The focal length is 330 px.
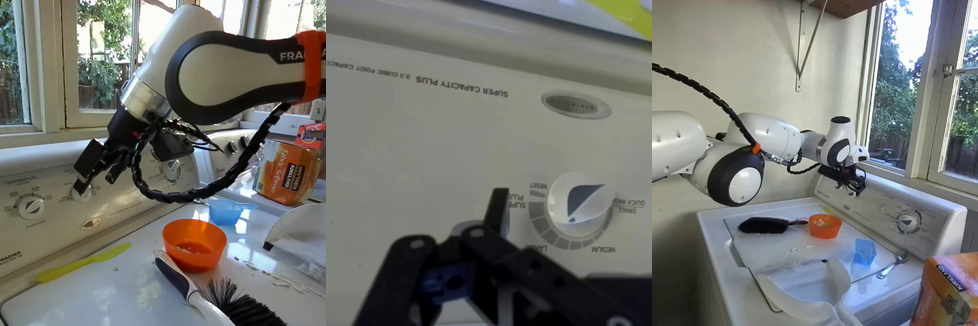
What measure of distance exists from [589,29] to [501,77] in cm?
7.3

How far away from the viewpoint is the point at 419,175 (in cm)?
18.1

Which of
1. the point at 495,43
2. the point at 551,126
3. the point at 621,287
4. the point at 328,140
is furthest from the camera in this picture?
the point at 495,43

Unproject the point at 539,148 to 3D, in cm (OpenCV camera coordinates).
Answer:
(3.1, -0.9, 19.7)

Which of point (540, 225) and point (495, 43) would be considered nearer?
point (540, 225)

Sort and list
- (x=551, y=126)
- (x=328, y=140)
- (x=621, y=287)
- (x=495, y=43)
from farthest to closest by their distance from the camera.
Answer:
(x=495, y=43) > (x=551, y=126) > (x=328, y=140) > (x=621, y=287)

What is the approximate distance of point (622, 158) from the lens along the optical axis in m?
0.208

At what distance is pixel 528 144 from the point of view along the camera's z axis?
197 millimetres

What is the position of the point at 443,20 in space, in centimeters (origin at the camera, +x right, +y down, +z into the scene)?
(-2.8, -8.8, 21.1)

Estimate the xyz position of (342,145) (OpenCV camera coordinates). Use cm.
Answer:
(-7.1, -0.9, 17.7)

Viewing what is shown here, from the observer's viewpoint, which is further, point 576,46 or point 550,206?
point 576,46

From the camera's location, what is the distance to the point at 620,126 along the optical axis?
213 millimetres

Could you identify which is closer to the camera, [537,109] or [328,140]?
[328,140]

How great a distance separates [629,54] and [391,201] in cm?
18.8

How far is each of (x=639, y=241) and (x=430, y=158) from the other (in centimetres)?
13.8

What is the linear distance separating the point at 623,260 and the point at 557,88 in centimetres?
11.7

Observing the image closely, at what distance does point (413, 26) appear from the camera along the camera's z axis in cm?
21.3

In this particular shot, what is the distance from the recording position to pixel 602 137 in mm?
208

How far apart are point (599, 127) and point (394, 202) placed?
13.2cm

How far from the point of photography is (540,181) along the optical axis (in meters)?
0.193

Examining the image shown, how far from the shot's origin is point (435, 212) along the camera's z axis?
18.0 centimetres

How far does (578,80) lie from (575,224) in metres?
0.114

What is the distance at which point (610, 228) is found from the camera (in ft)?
0.652
